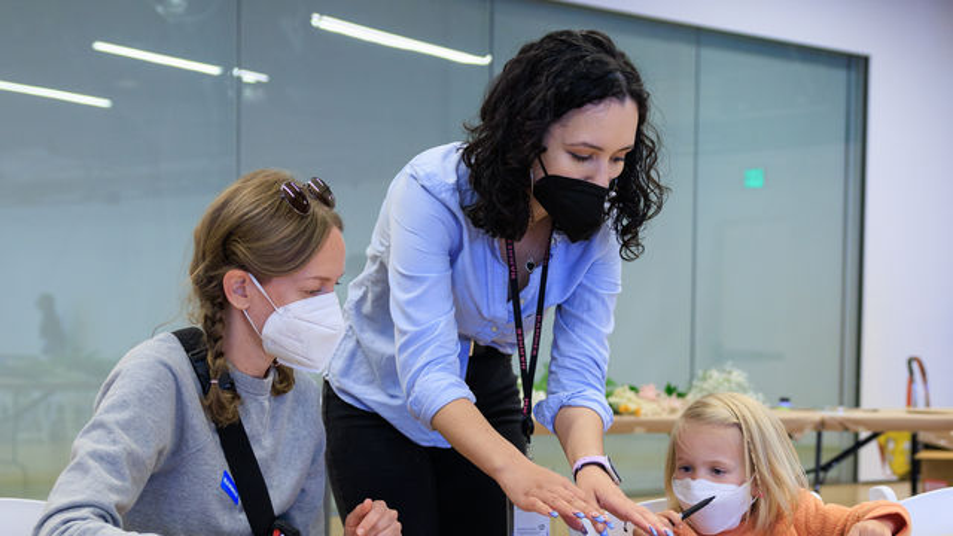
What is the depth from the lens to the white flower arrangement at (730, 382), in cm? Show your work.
Opposite edges: (686, 395), (763, 396)
Physical span across the line of sight ≈ 39.9 cm
Span in pixels = √((763 − 686)² + (396 − 395)²) = 77 px
Focal length ≈ 940 px
Depth = focal length × physical span / span in pixels = 940 × 39.9 / 77 = 487.1 cm
